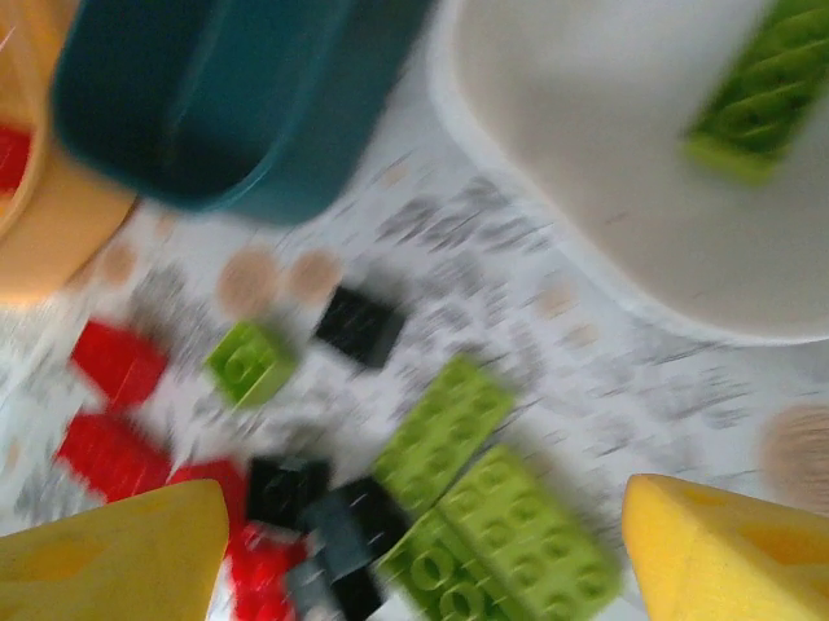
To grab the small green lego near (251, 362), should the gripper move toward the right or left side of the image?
Left.
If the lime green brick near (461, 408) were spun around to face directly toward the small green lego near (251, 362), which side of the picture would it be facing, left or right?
Left.
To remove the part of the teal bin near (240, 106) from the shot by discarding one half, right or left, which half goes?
Left.
